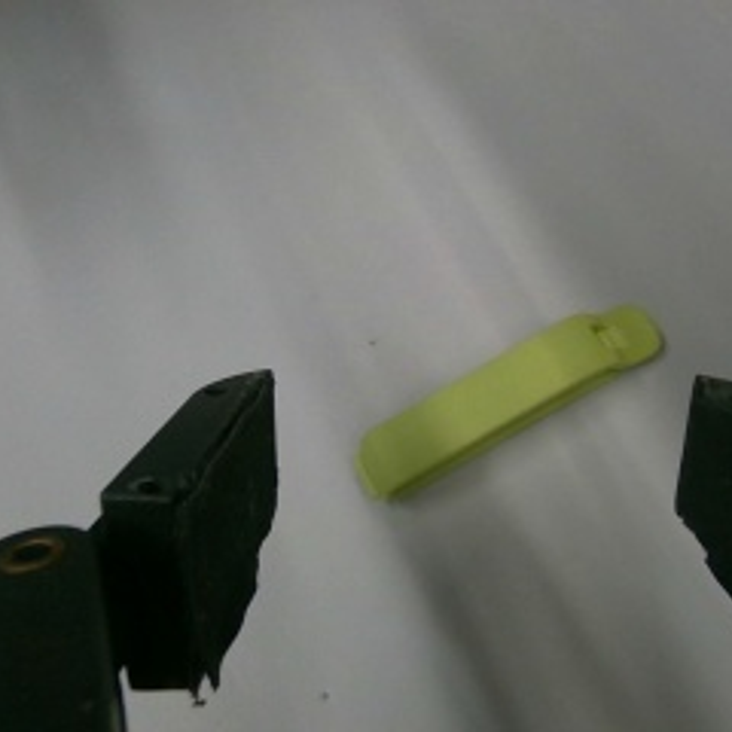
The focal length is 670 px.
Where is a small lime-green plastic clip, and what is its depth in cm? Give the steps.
Pixel: (568, 358)
Endpoints: (362, 475), (644, 317)
Size in the image = √((644 − 362)² + (475 − 317)²) = 323 px
True size ≈ 6.8 cm
Distance = focal length × true size / size in the image = 670 × 6.8 / 323 = 14.1 cm
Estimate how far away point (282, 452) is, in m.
0.15
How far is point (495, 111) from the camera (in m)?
0.17
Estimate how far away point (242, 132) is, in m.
0.18
